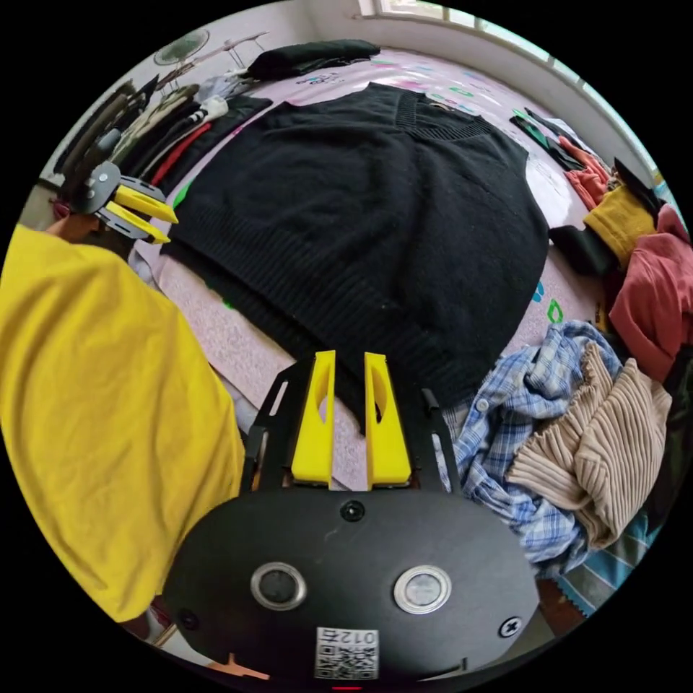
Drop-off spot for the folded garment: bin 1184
Operator: What depth would a depth sensor at the camera report for the surface at (192, 209) (m)? No need to be exact. Answer in a sentence.
Robot: Along the camera's viewing axis, the surface at (192, 209) is 0.21 m out.
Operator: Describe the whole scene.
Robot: A fisheye view shows a dark garment laid out on a pale, printed surface, with piles of other clothes to the left and right. A black gripper with yellow fingers reaches in from the bottom, and a similar gripper is visible at the left. Bright light comes in through a window at the top.
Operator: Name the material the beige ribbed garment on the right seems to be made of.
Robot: Knitted fabric
Operator: Range to the pale pink printed bedsheet at (238, 347) (m)? No need to be exact. Answer in a sentence.
Robot: The pale pink printed bedsheet at (238, 347) is at a depth of 0.20 m.
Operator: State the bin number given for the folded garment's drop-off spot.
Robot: 1184
Operator: Work out whether the sweater vest at (361, 210) or the surface at (406, 450) is the more distant one. Answer in a sentence.
Robot: Of the pair the sweater vest at (361, 210) and the surface at (406, 450), the one farther out is the sweater vest at (361, 210).
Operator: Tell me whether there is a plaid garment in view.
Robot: Yes, there is.
Operator: How far from the camera would you say the surface at (417, 190) is (m)? No need to be exact. Answer in a sentence.
Robot: From the viewpoint of this photo, the surface at (417, 190) is 0.18 m away.
